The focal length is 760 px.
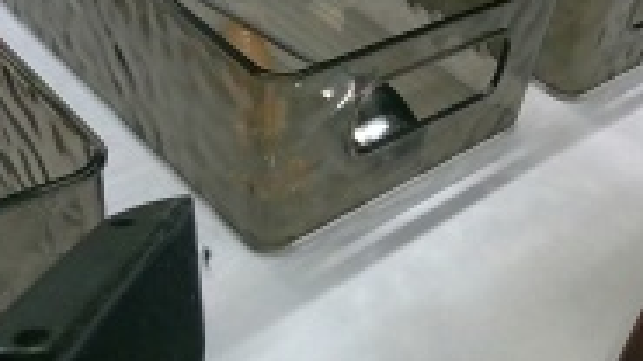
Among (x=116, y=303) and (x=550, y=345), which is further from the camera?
(x=550, y=345)

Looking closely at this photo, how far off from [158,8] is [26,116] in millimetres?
58

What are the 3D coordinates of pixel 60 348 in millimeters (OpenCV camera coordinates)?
(-22, 15, 68)

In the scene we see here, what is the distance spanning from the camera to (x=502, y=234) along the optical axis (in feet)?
0.953

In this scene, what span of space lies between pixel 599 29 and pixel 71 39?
23.4cm

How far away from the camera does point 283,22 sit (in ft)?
1.287

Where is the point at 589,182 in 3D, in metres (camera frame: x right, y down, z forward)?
(0.118, 0.001, 0.320)

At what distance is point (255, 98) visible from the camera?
23.0 cm

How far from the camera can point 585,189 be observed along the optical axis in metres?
0.316

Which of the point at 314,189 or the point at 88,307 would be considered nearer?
the point at 88,307

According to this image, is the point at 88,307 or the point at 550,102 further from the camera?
the point at 550,102

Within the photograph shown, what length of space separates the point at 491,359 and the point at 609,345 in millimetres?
45

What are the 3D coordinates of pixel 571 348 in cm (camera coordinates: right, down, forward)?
(8.6, 5.8, 25.1)

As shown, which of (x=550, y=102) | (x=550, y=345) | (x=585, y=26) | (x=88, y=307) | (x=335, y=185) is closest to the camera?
(x=88, y=307)

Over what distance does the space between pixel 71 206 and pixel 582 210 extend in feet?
0.675

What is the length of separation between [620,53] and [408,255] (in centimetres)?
17.8

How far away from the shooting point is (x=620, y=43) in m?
0.363

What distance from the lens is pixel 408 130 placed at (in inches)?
11.25

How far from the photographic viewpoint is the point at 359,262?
0.274 meters

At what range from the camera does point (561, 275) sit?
0.905 ft

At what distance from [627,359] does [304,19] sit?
0.793 ft

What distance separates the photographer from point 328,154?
0.259 meters

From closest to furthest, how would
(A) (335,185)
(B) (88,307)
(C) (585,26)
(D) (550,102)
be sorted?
(B) (88,307) < (A) (335,185) < (C) (585,26) < (D) (550,102)
